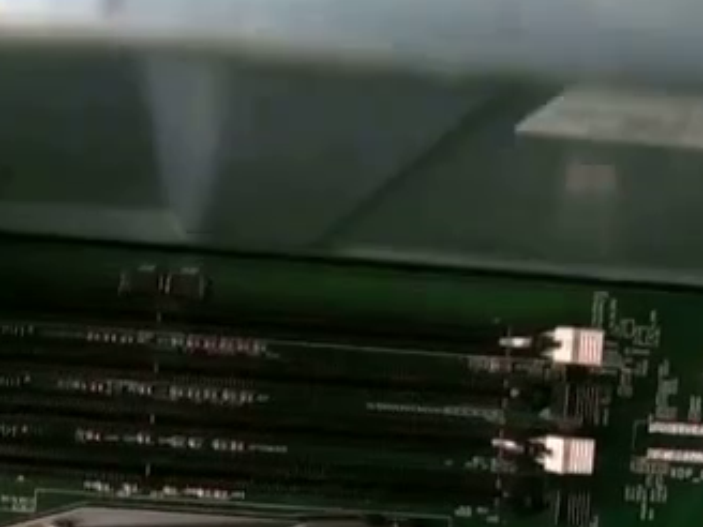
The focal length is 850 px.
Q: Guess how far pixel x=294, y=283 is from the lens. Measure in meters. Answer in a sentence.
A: Pixel x=294, y=283 has a depth from the camera of 0.174 m.
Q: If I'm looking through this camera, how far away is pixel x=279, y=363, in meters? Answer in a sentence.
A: Pixel x=279, y=363 sits 0.172 m from the camera.
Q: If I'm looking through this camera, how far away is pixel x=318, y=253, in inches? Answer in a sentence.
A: Measured from the camera, pixel x=318, y=253 is 7.0 in away.
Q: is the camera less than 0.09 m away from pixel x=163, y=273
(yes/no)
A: no
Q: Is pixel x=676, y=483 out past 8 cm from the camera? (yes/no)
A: yes
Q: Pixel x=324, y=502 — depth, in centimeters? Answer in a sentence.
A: Pixel x=324, y=502 has a depth from the camera of 17.2 cm.
